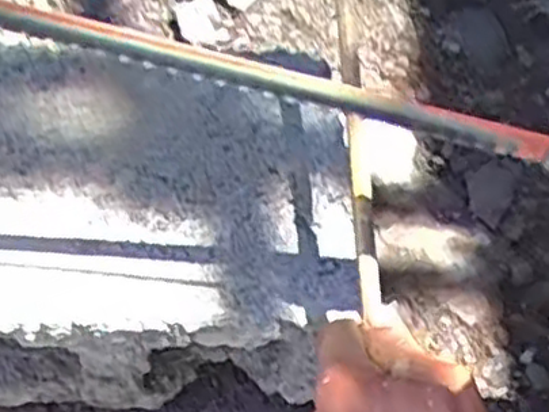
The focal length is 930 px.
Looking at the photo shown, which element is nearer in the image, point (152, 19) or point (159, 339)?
point (159, 339)

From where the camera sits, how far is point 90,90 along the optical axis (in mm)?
518

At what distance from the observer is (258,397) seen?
1.811 feet

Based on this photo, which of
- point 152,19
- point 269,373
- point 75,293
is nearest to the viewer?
point 75,293

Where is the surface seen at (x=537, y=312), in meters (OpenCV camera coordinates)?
(0.178, 0.072, 0.625)

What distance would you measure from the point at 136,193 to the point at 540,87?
41.0 cm

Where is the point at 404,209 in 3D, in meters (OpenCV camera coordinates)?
(0.094, 0.003, 0.672)

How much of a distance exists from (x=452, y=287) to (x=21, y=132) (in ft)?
0.972

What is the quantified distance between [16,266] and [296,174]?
152 millimetres

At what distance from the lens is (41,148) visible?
0.494m

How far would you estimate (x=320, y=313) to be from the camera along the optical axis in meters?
0.458

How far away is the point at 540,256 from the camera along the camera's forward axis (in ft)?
2.154

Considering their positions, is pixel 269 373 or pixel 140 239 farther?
pixel 269 373

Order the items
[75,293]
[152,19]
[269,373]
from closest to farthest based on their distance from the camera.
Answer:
[75,293] → [269,373] → [152,19]

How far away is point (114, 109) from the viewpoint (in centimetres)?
51.1

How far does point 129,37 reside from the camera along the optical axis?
0.353 metres

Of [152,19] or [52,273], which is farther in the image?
[152,19]

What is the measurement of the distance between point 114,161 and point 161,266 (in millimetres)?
67

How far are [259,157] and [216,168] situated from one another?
0.025 meters

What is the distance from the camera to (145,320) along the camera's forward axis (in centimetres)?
44.9

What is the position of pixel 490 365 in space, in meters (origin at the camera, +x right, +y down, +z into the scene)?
(0.140, 0.103, 0.594)

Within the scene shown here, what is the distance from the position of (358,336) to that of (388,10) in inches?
16.11

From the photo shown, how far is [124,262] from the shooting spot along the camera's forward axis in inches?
18.08
